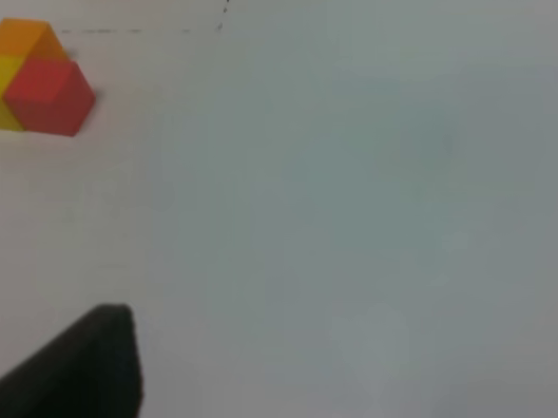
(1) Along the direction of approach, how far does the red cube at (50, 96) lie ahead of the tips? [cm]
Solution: The approach depth from the fingertips to the red cube at (50, 96) is about 33.4 cm.
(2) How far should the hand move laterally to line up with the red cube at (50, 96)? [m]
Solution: The TCP must translate sideways to align with the red cube at (50, 96), by 0.199 m left.
